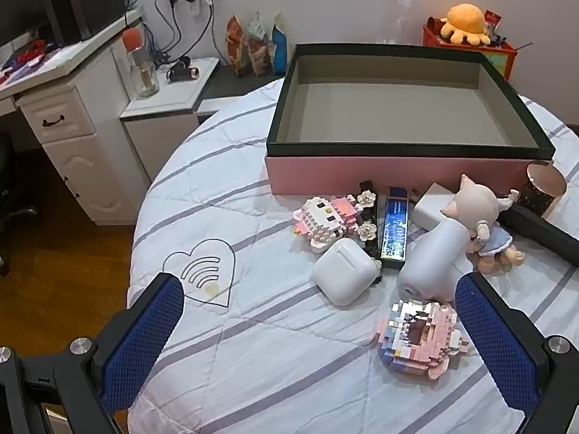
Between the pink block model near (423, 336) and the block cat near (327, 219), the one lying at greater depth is the block cat.
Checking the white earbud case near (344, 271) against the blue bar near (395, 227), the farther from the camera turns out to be the blue bar.
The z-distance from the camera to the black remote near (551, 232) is twenty-two centimetres.
